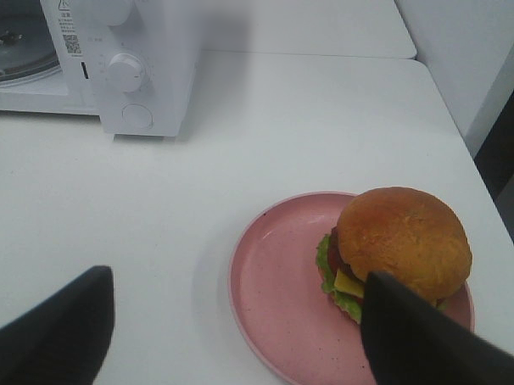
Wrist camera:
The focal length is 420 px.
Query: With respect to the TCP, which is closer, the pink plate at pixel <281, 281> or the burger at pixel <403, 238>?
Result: burger
